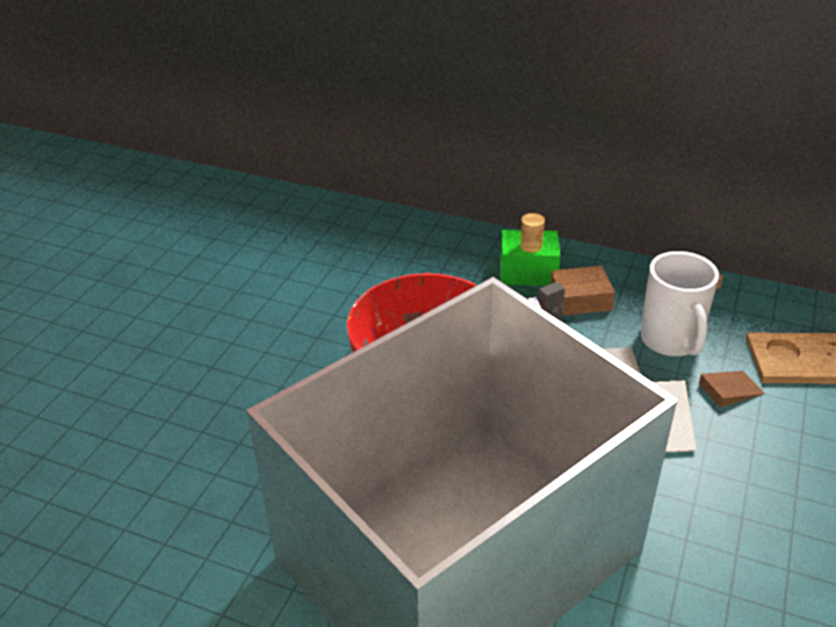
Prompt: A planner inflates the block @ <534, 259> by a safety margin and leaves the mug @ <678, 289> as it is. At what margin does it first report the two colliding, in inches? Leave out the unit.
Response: 5.2

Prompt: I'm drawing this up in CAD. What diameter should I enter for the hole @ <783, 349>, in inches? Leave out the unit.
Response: 1.6

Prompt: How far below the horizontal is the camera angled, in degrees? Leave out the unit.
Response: 39

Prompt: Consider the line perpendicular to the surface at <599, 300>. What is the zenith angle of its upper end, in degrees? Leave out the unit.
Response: 89

